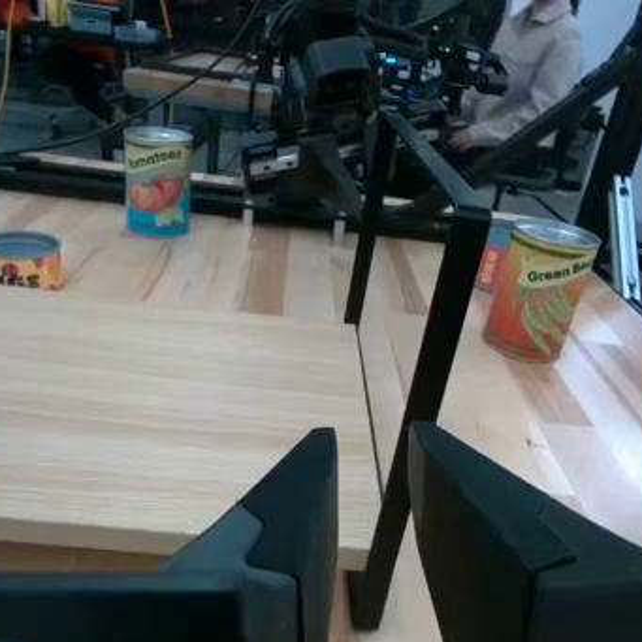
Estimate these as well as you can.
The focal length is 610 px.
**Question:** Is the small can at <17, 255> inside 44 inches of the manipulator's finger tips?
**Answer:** Yes

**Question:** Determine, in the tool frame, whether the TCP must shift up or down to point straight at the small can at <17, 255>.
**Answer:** Down

